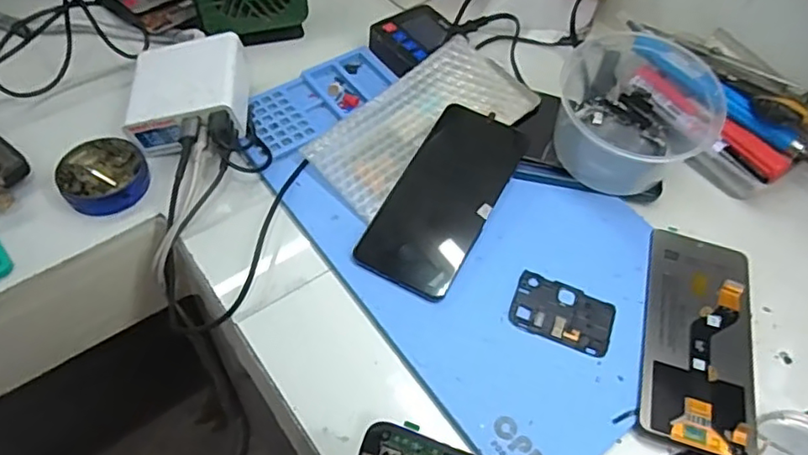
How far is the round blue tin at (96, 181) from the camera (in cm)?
45.7
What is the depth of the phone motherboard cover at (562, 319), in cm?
41.4
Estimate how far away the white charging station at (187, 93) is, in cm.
48.6
